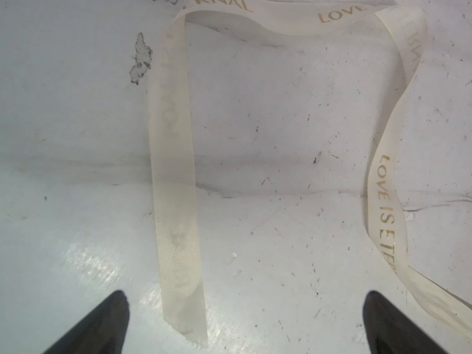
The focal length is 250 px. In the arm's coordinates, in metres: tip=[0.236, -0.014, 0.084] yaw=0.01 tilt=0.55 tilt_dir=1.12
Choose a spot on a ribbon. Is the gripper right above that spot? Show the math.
Ribbon: pixel (174, 176)
Going straight down, the gripper lands at: (216, 250)
Gap right in the picture ~ -0.027 m
Gap up in the picture ~ 0.046 m
Picture right, in the arm's axes = (cos(yaw), sin(yaw)) = (cos(0.01), sin(0.01)) = (1.000, 0.010)
Picture up, in the arm's axes = (-sin(yaw), cos(yaw)) = (-0.010, 1.000)
Move = gap right * picture right + gap up * picture up = -0.027 * (1.000, 0.010) + 0.046 * (-0.010, 1.000) = (-0.027, 0.046) m
Target = tip + move = (0.236, -0.014) + (-0.027, 0.046) = (0.209, 0.032) m
Distance to move = sqrt((-0.027)**2 + 0.046**2) = 0.053 m
Lined up (within 0.02 m)? 0.053 >= 0.02, so no
